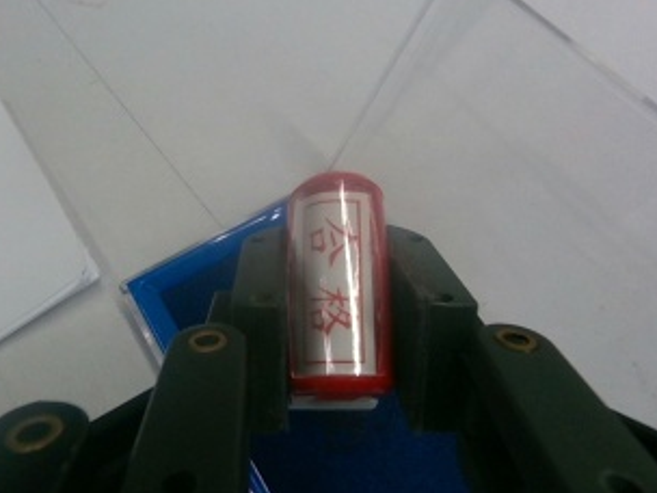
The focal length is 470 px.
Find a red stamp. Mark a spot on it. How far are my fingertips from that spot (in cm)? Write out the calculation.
Where the fingertips would meet: pixel (328, 266), depth ≈ 11.2 cm
Red stamp: pixel (336, 290), depth ≈ 8.8 cm
Forward = object depth − fingertip depth = 8.8 − 11.2 = -2.4 cm
Right of the fingertips ≈ 0.0 cm
Down from the fingertips ≈ 0.3 cm
Distance = √(forward² + right² + down²) = √((-2.4)² + 0.0² + 0.3²) = 2.4 cm
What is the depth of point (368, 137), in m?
0.211
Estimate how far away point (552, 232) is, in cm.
19.2
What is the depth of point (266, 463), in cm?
13.3
